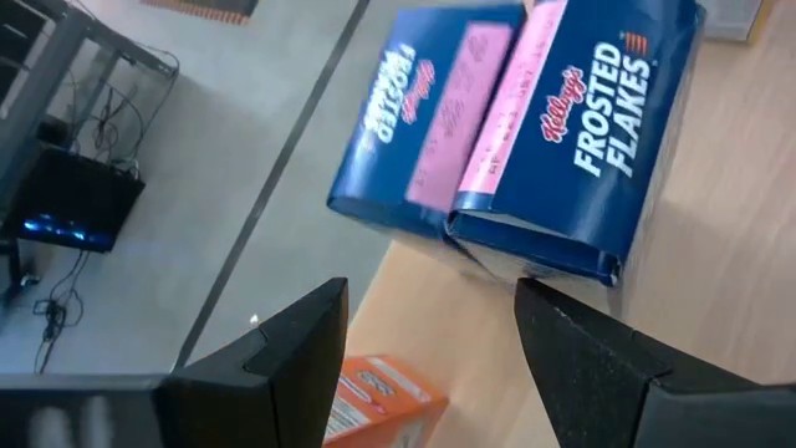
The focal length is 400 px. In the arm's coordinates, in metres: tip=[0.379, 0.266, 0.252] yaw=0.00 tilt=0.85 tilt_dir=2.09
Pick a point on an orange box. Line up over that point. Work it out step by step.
Orange box: at (388, 406)
Where the gripper would land: (529, 333)
Gap right in the picture ~ -0.043 m
Gap up in the picture ~ -0.030 m
Picture right, in the arm's axes = (cos(yaw), sin(yaw)) = (cos(0.00), sin(0.00)) = (1.000, 0.000)
Picture up, in the arm's axes = (-sin(yaw), cos(yaw)) = (0.000, 1.000)
Move = gap right * picture right + gap up * picture up = -0.043 * (1.000, 0.000) + (-0.030) * (0.000, 1.000) = (-0.043, -0.030) m
New position = tip + move = (0.379, 0.266) + (-0.043, -0.030) = (0.336, 0.236) m
Distance to move = sqrt((-0.043)**2 + (-0.030)**2) = 0.052 m
Already lined up (within 0.02 m)? 0.052 >= 0.02, so no
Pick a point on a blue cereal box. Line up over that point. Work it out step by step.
Blue cereal box: at (573, 153)
Where the gripper would land: (529, 333)
Gap right in the picture ~ 0.040 m
Gap up in the picture ~ 0.023 m
Picture right, in the arm's axes = (cos(yaw), sin(yaw)) = (cos(0.00), sin(0.00)) = (1.000, 0.000)
Picture up, in the arm's axes = (-sin(yaw), cos(yaw)) = (0.000, 1.000)
Move = gap right * picture right + gap up * picture up = 0.040 * (1.000, 0.000) + 0.023 * (0.000, 1.000) = (0.040, 0.023) m
New position = tip + move = (0.379, 0.266) + (0.040, 0.023) = (0.419, 0.289) m
Distance to move = sqrt(0.040**2 + 0.023**2) = 0.046 m
Already lined up (within 0.02 m)? 0.046 >= 0.02, so no
